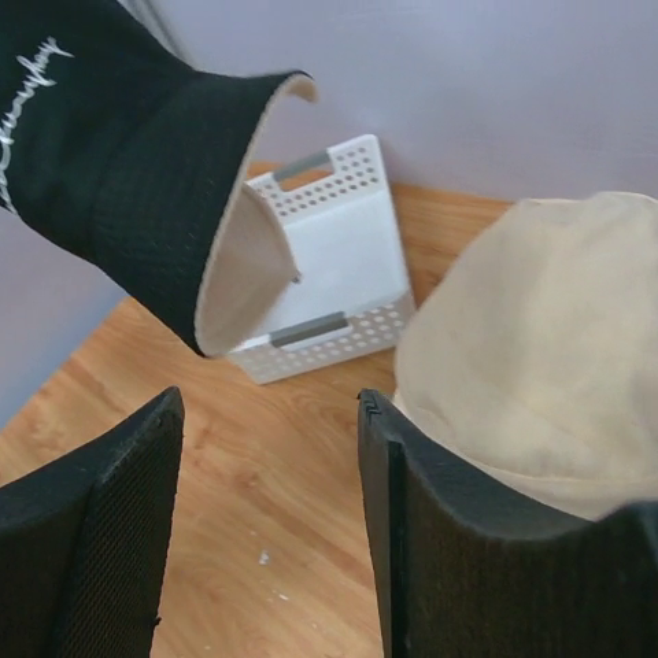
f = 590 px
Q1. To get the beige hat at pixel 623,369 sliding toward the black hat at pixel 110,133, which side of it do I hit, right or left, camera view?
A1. Right

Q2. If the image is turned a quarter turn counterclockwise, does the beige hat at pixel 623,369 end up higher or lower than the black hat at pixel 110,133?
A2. Higher

